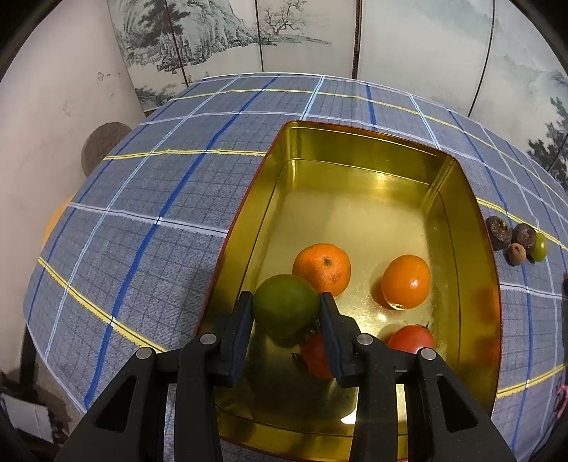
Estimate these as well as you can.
From where this photo was taken, how far away is the tangerine at 324,265 in m?
0.127
The round green fruit at 284,302: how wide in m?
0.035
